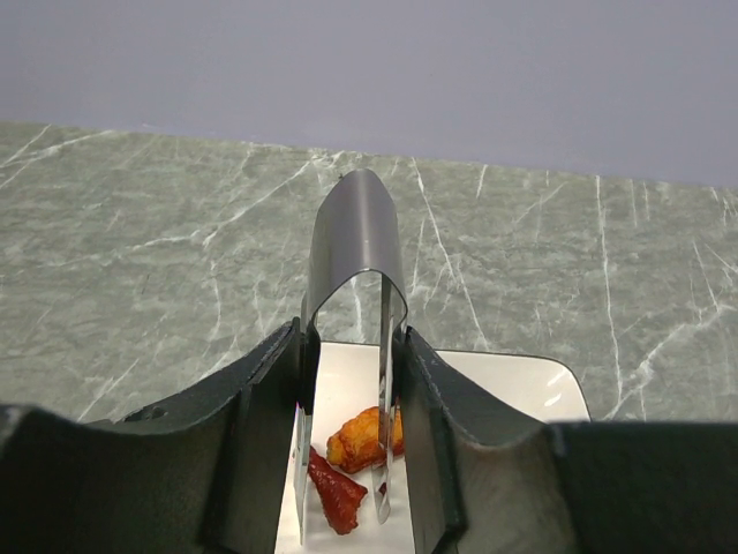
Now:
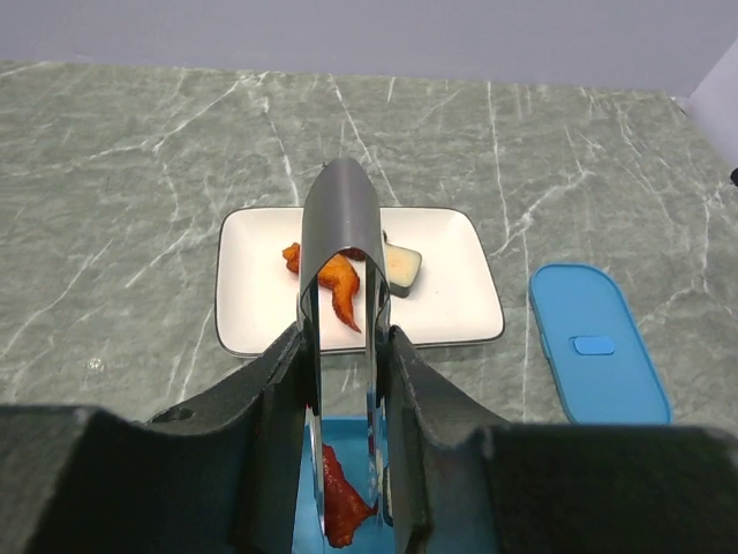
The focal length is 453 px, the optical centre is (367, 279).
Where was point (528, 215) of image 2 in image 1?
[647, 364]
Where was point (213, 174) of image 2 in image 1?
[266, 280]
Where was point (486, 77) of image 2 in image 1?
[594, 171]
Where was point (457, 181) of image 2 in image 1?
[556, 309]
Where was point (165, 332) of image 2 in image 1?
hidden
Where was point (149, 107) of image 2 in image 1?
[207, 189]
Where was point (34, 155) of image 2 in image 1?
[75, 241]
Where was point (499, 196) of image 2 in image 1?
[610, 334]
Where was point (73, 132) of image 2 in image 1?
[121, 215]
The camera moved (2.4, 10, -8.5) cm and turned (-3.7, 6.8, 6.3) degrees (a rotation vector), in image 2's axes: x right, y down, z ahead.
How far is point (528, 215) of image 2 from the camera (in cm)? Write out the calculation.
In image 1: (647, 364)
Lens distortion: small
Corrected for the turn = (647, 364) rotated by (3.7, -6.8, -6.3) degrees = (581, 304)
Shift in y = 304 − 215 = 89 px
Pixels from centre = 304 − 279 = 25 px
Depth = (focal length × move down − pixels from centre × move ahead) ÷ shift = (453 × 10 − 25 × (-8.5)) ÷ 89 = (4530 − (-212.5)) ÷ 89 = 4742.5 ÷ 89 = 53.3 cm
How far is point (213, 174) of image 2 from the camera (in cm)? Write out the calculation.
In image 1: (266, 280)
Lens distortion: small
Corrected for the turn = (266, 280) rotated by (3.7, -6.8, -6.3) degrees = (207, 265)
Shift in y = 265 − 174 = 91 px
Pixels from centre = 265 − 279 = -14 px
Depth = (focal length × move down − pixels from centre × move ahead) ÷ shift = (453 × 10 − (-14) × (-8.5)) ÷ 91 = (4530 − 119) ÷ 91 = 4411 ÷ 91 = 48.5 cm
